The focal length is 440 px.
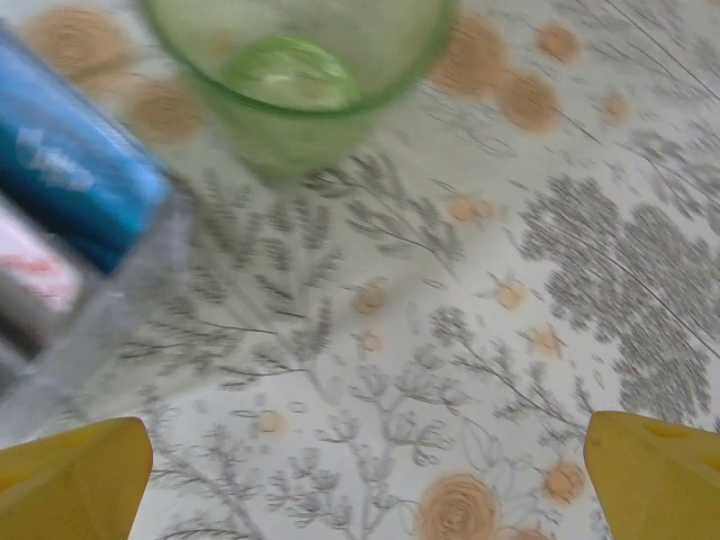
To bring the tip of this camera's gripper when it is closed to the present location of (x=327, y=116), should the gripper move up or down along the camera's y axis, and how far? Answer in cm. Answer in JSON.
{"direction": "up", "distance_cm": 7.3}

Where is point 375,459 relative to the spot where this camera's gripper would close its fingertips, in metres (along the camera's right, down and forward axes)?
(0.004, 0.048, 0.099)

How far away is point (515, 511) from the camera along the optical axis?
20.3 centimetres

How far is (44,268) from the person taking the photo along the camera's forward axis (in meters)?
0.123

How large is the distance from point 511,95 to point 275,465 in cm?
20.7

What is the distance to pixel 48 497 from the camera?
2.58 inches

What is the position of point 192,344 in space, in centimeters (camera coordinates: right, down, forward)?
(-7.1, 3.1, 18.1)

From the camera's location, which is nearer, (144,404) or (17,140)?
(17,140)

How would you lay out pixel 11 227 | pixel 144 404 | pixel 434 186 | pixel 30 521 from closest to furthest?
pixel 30 521
pixel 11 227
pixel 144 404
pixel 434 186

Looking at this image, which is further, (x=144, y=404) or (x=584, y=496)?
(x=584, y=496)

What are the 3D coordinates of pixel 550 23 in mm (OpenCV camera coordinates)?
(98, -129, 228)

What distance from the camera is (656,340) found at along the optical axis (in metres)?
0.225

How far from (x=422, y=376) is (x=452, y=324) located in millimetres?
28

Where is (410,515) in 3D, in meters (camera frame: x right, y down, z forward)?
(0.021, 0.109, 0.194)

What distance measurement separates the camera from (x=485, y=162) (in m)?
0.214

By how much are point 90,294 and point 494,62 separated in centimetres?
20.5

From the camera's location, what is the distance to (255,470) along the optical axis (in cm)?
18.2

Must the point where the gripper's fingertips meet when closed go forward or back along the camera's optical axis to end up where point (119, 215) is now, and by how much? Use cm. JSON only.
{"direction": "forward", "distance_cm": 3.7}

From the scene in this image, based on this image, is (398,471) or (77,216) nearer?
(77,216)

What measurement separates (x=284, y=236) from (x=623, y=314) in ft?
0.572

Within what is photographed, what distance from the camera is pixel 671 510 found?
7.0 centimetres

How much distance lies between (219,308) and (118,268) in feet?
0.168

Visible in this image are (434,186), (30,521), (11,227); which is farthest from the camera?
(434,186)

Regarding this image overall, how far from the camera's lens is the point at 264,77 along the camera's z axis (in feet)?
0.641

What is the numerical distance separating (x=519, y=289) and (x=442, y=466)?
9.0cm

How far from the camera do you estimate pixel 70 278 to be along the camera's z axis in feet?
0.403

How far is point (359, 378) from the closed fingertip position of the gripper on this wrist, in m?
0.102
